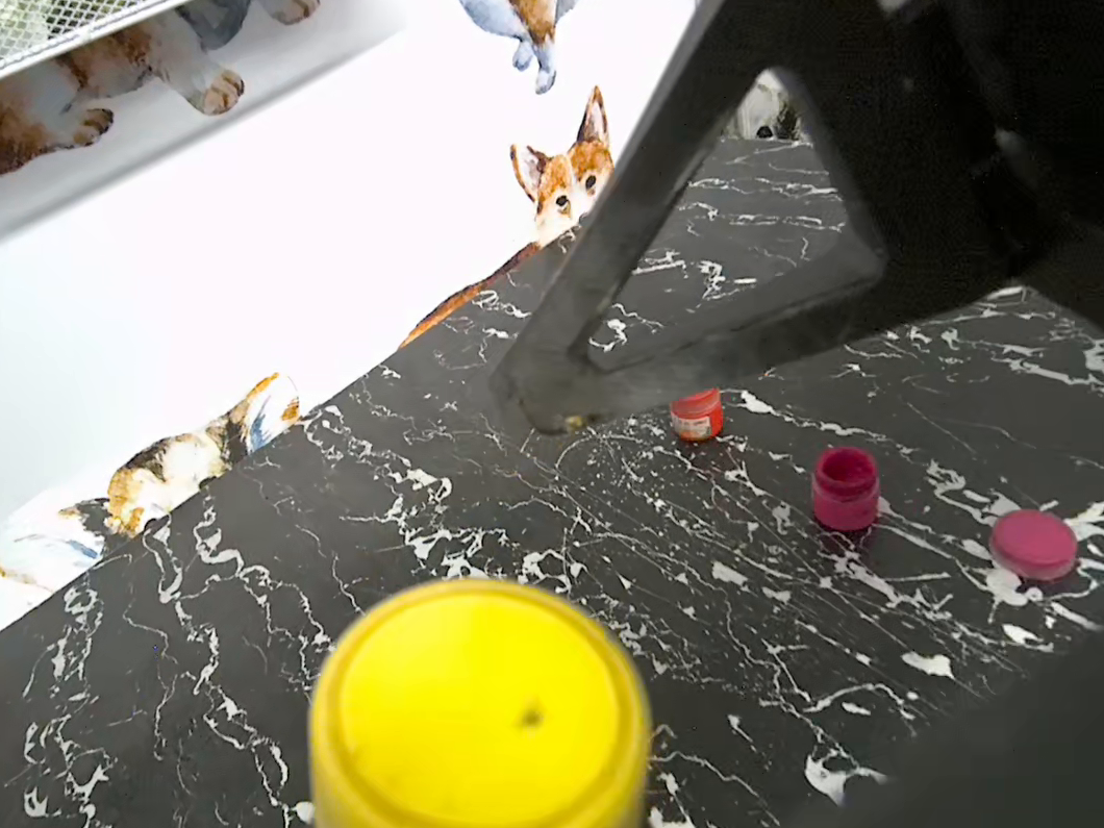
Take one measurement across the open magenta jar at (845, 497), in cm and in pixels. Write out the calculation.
True size: about 4.5 cm
Endpoints: (845, 447), (845, 533)
Apparent size = 533 - 447 = 86 px
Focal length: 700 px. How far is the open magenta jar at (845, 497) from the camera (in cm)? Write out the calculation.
Distance from the camera = focal length * true size / apparent size = 700 * 4.5 / 86 = 36.6 cm
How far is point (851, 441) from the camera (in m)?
0.44
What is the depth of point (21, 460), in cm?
58.0
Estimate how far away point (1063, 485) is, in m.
0.37
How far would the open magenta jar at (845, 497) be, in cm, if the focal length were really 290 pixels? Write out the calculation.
Distance from the camera = focal length * true size / apparent size = 290 * 4.5 / 86 = 15.2 cm
